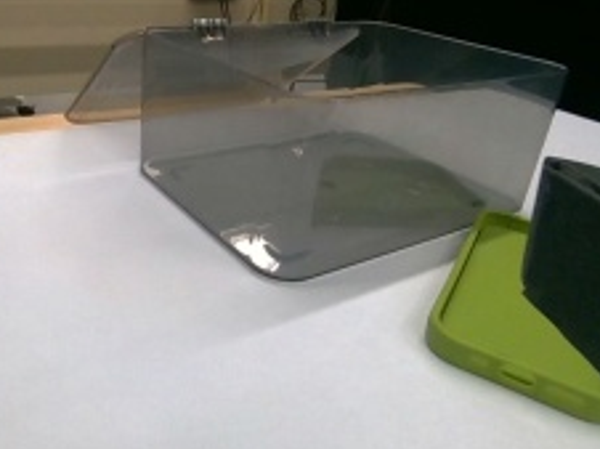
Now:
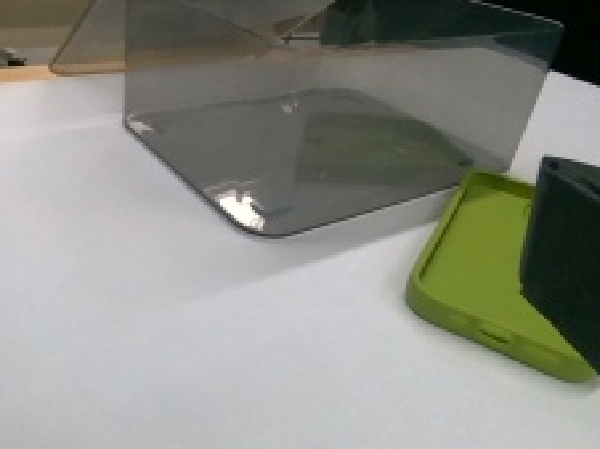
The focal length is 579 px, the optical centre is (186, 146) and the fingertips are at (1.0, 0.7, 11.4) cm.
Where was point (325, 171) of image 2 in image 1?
[339, 214]
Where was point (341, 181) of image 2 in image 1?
[356, 224]
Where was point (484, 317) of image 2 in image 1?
[505, 358]
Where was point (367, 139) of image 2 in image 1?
[380, 182]
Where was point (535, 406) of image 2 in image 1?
[562, 448]
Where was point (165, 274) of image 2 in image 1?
[187, 319]
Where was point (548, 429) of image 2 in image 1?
out of view
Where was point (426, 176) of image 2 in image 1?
[439, 218]
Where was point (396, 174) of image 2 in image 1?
[410, 215]
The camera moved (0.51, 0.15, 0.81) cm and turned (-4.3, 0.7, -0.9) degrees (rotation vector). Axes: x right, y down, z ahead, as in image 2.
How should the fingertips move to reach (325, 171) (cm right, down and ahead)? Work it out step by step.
Match in image 1: (339, 214)
Lens distortion: small
With the camera's turn undone = (339, 214) rotated by (4.3, -0.7, 0.9) degrees = (330, 172)
Disparity in x = 330 - 325 = 5 px, too small to triangulate
Depth by eye ≈ 28.3 cm
Right of the camera = (x - centre x) · depth / focal length = (325 - 186) · 28.3 / 579 = 6.8 cm
Down from the camera = (y - centre y) · depth / focal length = (171 - 146) · 28.3 / 579 = 1.2 cm
From the fingertips = (right, down, depth) - fingertips = (6.8, 1.2, 28.3) - (1.0, 0.7, 11.4) = (5.8, 0.5, 16.9) cm
If I closed now, would that point be between the fingertips? no
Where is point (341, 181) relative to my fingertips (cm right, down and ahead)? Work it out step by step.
Match in image 1: (356, 224)
Lens distortion: small
With the camera's turn undone = (356, 224) rotated by (4.3, -0.7, 0.9) degrees = (346, 182)
Disparity in x = 346 - 341 = 5 px, too small to triangulate
Depth by eye ≈ 29.3 cm
Right of the camera = (x - centre x) · depth / focal length = (341 - 186) · 29.3 / 579 = 7.8 cm
Down from the camera = (y - centre y) · depth / focal length = (181 - 146) · 29.3 / 579 = 1.8 cm
From the fingertips = (right, down, depth) - fingertips = (7.8, 1.8, 29.3) - (1.0, 0.7, 11.4) = (6.8, 1.1, 17.9) cm
If I closed now, would that point be between the fingertips? no
